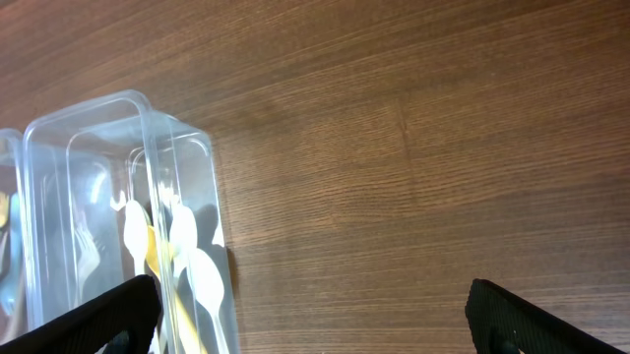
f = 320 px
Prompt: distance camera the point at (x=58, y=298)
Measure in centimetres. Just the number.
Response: 37.6

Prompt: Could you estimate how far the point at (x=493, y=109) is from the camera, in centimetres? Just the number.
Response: 26.0

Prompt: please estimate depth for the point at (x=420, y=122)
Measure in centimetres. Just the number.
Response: 27.5

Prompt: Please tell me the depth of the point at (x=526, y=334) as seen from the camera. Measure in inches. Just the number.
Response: 2.7

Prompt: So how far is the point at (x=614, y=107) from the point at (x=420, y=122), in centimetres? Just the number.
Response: 13.8

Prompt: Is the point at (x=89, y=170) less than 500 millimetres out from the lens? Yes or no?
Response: yes

